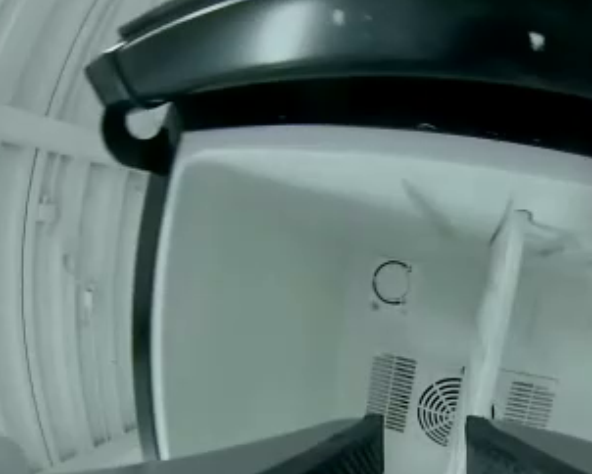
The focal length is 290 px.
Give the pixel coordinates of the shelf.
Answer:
(481,361)

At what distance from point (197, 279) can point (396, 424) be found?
239mm

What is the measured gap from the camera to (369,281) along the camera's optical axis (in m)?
0.29

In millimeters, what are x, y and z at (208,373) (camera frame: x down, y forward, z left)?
(81, 180, 57)

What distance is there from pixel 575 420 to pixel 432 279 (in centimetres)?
20.6

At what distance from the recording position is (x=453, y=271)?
0.24 metres

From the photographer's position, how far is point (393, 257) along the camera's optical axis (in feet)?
0.92

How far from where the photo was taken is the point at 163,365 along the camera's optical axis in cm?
14.9

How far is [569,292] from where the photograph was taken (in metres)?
0.18

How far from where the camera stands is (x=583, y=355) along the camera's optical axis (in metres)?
0.17

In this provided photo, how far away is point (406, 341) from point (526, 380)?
0.12m

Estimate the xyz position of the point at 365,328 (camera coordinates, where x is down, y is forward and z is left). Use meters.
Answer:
(0.093, 0.289, -0.067)

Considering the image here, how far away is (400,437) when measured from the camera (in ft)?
0.82

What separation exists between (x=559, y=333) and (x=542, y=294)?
4.2 cm

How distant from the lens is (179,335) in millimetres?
160
